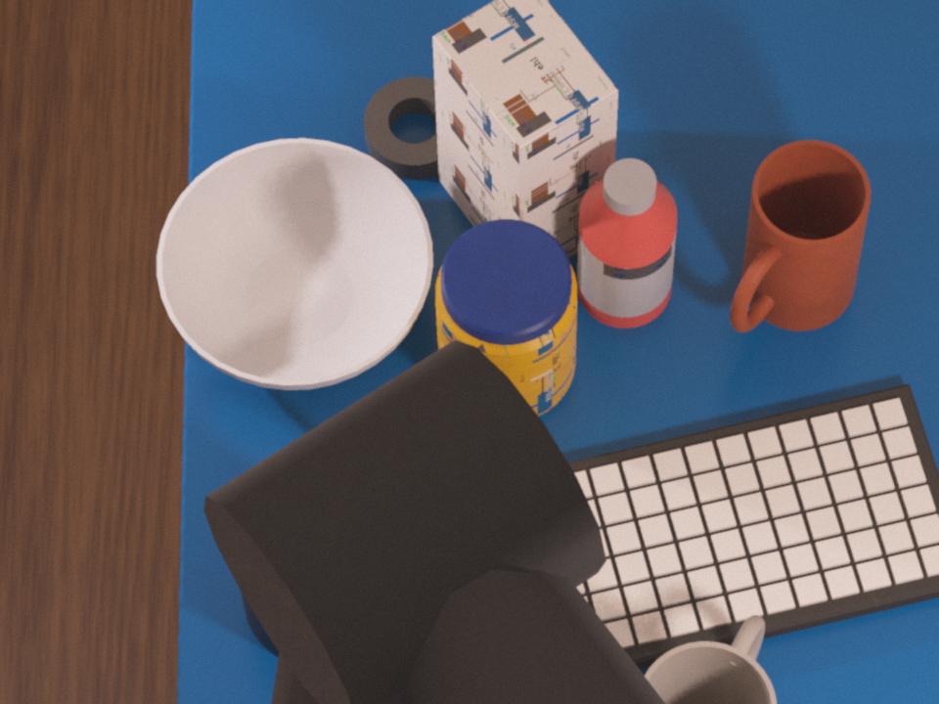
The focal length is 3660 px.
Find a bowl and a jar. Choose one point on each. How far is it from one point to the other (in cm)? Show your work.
Bowl: at (294, 263), depth ≈ 220.2 cm
Jar: at (513, 305), depth ≈ 206.0 cm
Offset in the image plane ≈ 13.2 cm
Depth offset = 220.2 − 206.0 = 14.2 cm
Distance = √(offset in the image plane² + depth offset²) = √(13.2² + 14.2²) = 19.4 cm
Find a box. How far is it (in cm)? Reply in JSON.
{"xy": [521, 117], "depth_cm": 204.8}
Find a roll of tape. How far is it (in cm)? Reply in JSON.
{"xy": [384, 116], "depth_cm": 222.7}
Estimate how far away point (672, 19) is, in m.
2.28
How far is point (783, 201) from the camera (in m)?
2.17
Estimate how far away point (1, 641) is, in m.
3.05
